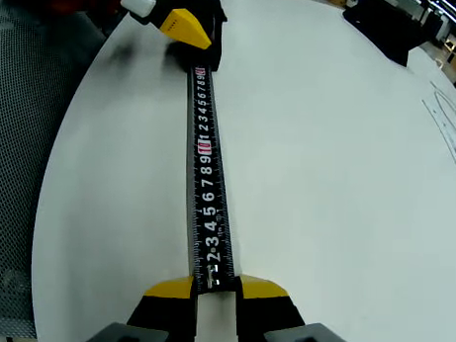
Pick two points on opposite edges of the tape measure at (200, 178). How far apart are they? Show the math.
Actual span ≈ 2.3 cm
Opposite edges: (189, 180), (222, 177)
Span in the image = √((222 − 189)² + (180 − 177)²) = 33 px
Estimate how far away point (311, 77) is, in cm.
21.1
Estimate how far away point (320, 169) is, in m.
0.16
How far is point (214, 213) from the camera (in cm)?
13.3
